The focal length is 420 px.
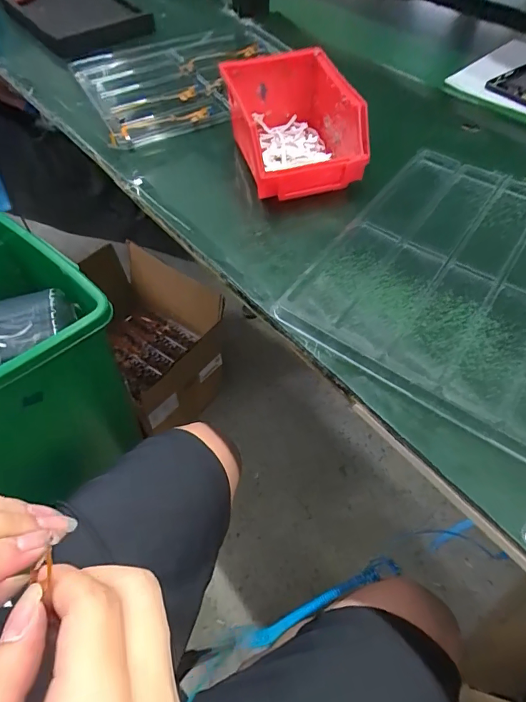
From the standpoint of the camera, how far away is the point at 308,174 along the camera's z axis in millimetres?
379

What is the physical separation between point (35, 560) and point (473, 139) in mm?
567

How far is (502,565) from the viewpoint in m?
0.85

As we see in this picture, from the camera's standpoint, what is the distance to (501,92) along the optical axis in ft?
1.82

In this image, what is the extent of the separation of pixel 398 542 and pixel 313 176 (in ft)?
2.67

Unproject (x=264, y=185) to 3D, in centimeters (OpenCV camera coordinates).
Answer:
(0.1, -14.8, 37.3)

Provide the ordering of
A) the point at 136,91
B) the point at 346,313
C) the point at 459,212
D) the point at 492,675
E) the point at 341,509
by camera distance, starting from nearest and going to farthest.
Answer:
the point at 346,313 < the point at 459,212 < the point at 136,91 < the point at 492,675 < the point at 341,509

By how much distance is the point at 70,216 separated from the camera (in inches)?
42.56

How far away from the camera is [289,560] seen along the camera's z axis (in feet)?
2.96

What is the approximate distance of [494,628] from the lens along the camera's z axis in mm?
736

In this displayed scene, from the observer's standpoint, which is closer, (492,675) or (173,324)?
(492,675)

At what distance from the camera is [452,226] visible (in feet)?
1.27

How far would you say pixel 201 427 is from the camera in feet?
1.79

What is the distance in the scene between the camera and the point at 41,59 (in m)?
0.72

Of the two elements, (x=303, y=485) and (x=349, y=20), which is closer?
(x=303, y=485)

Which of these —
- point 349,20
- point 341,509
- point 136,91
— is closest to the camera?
point 136,91

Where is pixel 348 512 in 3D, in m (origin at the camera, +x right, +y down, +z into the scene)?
(0.194, 0.368, 0.948)

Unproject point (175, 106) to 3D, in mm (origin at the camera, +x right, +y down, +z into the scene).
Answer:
(-107, -297, 508)

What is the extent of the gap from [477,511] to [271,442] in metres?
0.80

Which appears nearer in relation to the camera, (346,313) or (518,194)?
(346,313)

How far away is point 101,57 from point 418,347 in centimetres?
62.4

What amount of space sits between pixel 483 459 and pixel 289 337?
15.2 cm

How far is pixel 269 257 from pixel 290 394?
78.2 cm
